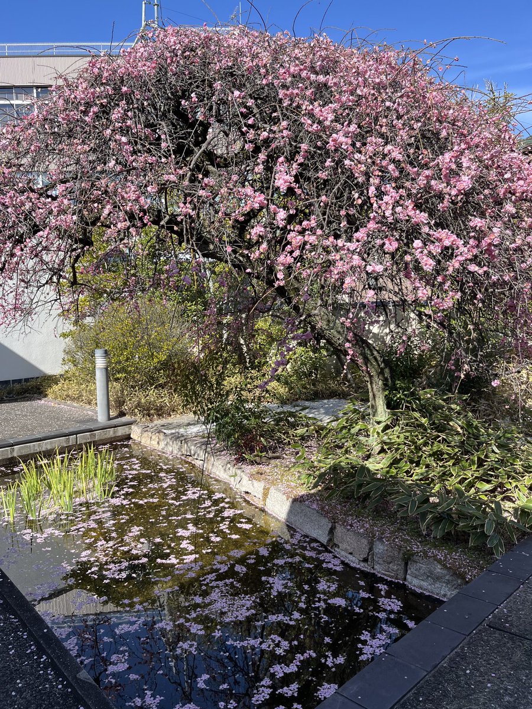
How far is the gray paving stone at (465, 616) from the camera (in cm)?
233.8
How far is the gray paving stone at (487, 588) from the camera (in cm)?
254.7
